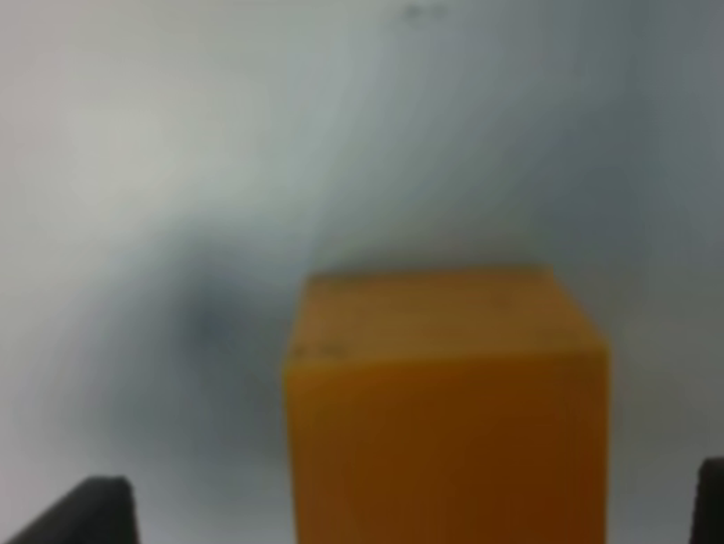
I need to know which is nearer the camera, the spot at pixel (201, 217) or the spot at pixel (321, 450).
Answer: the spot at pixel (321, 450)
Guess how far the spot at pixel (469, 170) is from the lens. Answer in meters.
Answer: around 0.138 m
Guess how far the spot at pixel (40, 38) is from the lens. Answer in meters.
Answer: around 0.133 m
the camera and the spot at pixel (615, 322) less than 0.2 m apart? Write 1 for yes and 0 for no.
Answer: 1
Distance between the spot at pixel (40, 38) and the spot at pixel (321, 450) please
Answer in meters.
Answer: around 0.079 m
